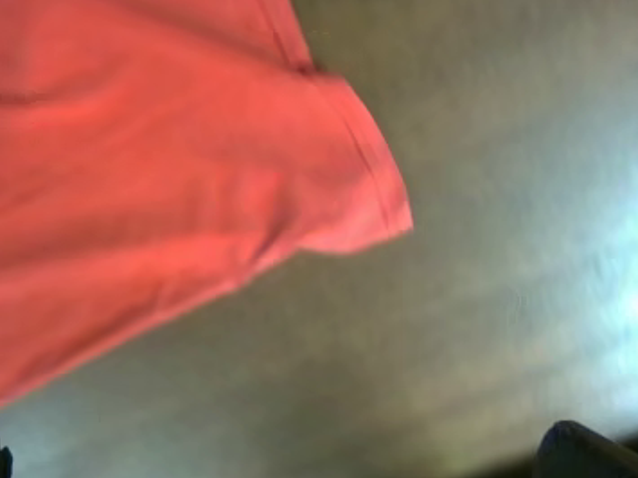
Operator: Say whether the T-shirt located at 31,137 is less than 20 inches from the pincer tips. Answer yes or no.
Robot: yes
